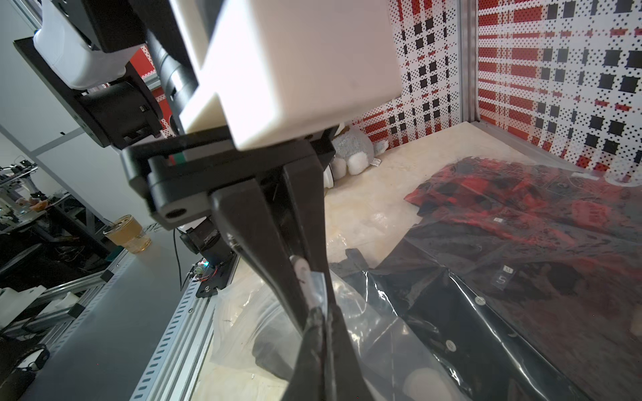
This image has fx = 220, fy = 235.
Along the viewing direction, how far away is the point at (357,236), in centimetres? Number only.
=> 49.5
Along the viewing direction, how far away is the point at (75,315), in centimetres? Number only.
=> 64.5
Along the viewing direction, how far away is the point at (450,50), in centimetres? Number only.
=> 63.4
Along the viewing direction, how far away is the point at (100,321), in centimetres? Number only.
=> 58.6
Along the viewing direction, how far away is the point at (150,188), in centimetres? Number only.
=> 9.0
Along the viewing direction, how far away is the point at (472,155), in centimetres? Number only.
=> 56.7
